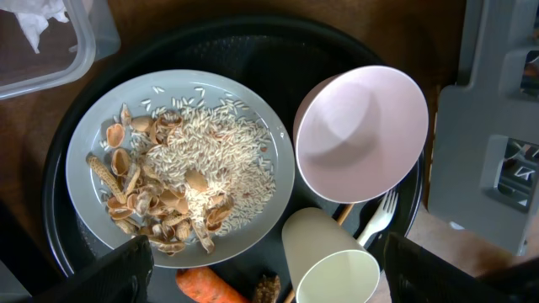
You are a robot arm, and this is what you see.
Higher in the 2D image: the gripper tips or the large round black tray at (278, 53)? the large round black tray at (278, 53)
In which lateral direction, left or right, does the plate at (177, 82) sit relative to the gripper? left
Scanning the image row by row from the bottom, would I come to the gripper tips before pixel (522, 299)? no
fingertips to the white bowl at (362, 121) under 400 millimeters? yes
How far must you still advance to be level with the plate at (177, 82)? 5.7 inches
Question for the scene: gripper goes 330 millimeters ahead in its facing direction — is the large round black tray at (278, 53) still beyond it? no
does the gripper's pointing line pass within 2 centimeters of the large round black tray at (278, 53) no
